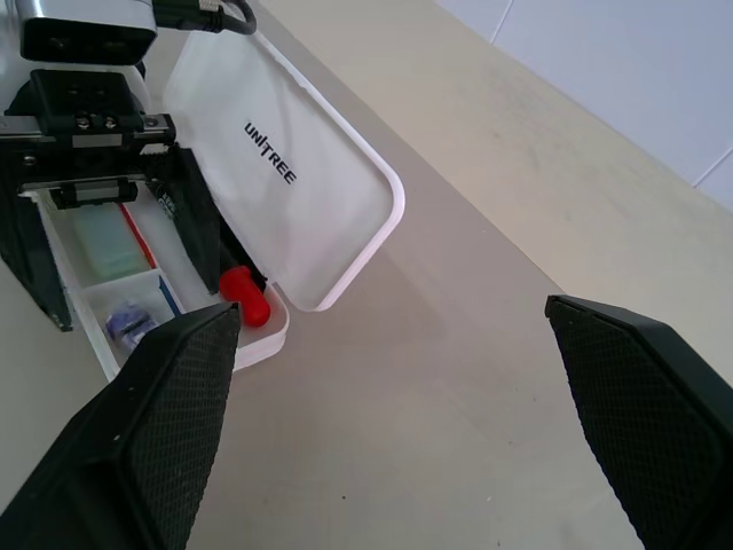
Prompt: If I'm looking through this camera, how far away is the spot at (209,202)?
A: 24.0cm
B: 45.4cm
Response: A

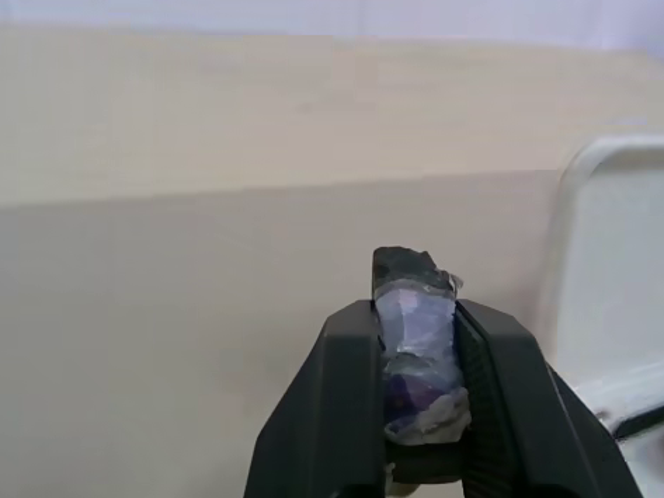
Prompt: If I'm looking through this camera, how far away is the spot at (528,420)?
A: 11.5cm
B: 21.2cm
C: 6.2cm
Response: C

